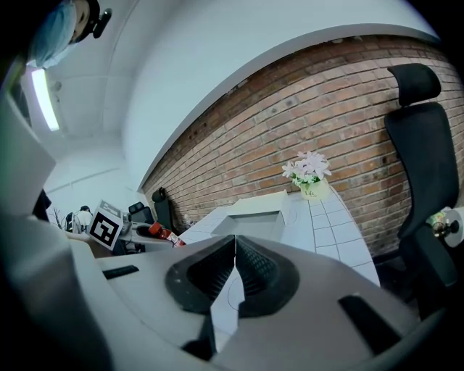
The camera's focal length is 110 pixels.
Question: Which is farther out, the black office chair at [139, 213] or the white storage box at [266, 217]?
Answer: Checking the black office chair at [139, 213] against the white storage box at [266, 217], the farther from the camera turns out to be the black office chair.

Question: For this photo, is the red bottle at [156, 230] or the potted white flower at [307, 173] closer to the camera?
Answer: Out of the red bottle at [156, 230] and the potted white flower at [307, 173], closest to the camera is the red bottle.

